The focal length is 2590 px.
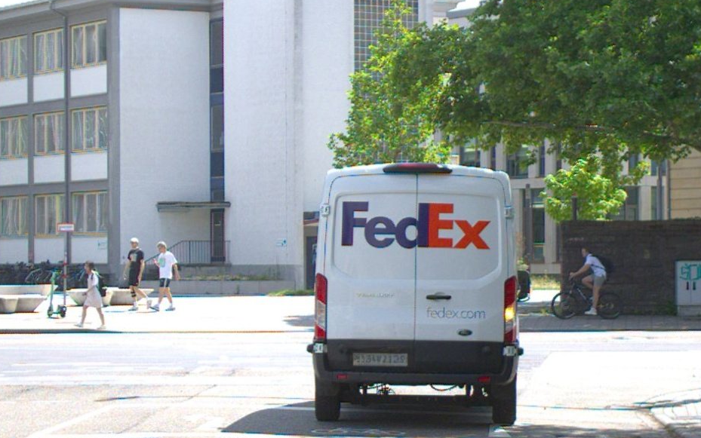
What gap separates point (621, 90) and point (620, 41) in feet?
5.23

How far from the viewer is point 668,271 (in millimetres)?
63742

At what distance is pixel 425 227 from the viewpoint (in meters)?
24.7

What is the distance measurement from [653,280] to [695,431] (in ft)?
127

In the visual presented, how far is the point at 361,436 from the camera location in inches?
917

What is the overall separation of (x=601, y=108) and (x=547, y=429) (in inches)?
1764

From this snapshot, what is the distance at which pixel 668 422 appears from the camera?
27.1 m

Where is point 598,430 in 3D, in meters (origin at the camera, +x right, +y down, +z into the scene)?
(2.45, 2.06, 25.47)

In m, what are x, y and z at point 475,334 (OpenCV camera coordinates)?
(1.19, 1.09, 24.56)

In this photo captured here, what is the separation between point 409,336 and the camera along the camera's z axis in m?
24.6

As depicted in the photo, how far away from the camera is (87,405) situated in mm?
28391

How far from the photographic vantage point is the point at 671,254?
6369 cm

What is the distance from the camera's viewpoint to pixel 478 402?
2554 cm

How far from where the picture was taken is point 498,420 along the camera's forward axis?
26512 millimetres

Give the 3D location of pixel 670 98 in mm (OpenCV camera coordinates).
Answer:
(7177, -2697, 58273)
